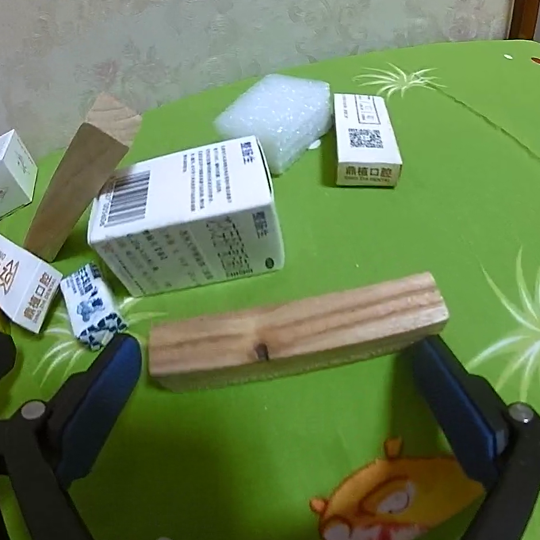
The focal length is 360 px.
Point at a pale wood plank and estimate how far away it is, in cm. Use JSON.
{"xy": [301, 336], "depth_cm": 10.4}
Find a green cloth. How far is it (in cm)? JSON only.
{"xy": [472, 240], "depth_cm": 14.1}
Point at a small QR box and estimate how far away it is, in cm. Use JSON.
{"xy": [366, 141], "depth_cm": 16.4}
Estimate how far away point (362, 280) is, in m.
0.14
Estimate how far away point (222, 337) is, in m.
0.11
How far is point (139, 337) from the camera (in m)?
0.13
